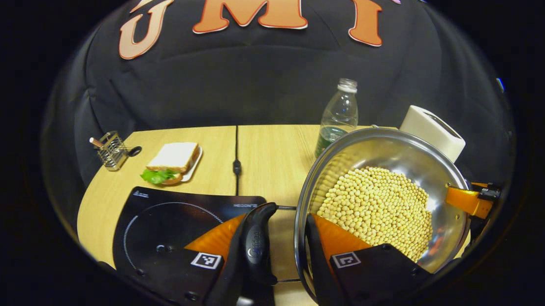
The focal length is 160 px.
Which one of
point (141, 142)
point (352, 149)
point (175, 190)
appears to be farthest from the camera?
point (141, 142)

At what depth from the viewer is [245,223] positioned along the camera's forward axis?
119 mm

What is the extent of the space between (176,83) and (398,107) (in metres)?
0.968

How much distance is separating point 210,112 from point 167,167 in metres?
0.278

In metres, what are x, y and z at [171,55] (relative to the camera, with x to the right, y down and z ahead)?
(-0.310, -0.329, 0.303)

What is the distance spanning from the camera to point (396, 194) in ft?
0.577

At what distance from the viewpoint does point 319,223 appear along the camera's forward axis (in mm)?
118

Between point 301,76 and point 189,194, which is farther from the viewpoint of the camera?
point 301,76

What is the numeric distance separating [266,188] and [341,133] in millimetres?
187

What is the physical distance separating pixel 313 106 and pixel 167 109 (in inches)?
20.75

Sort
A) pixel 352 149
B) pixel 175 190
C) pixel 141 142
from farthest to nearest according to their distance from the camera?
pixel 141 142
pixel 175 190
pixel 352 149

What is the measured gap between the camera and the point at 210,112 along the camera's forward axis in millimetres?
477

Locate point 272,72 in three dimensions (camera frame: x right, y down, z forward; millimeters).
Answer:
(-2, -275, 412)

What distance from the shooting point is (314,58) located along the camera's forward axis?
1.272ft

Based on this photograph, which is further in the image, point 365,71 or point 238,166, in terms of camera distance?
point 365,71

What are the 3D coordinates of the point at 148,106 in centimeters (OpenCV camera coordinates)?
(-44.6, -18.2, 40.4)

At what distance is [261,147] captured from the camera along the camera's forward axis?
416 mm

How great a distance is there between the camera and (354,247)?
0.075 meters

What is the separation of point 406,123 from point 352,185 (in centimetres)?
36.0

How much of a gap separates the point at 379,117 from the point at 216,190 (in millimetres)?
749

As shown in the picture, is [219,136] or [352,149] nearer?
[352,149]

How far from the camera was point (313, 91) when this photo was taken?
0.478 meters

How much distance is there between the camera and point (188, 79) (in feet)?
1.249
